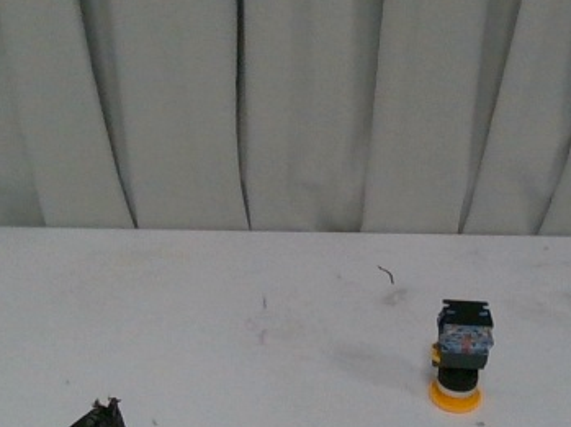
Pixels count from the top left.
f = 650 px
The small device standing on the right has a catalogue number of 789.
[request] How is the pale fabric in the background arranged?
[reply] It hangs down in vertical folds.
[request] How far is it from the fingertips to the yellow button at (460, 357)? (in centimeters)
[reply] Roughly 36.1 cm
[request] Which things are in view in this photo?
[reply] A pale curtain, a white tabletop with small marks, a small black device with a yellow-orange ring, and part of a dark object at the bottom edge are in view.
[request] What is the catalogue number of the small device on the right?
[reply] It is 789.
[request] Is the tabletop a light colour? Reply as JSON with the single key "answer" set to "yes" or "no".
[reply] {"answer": "yes"}
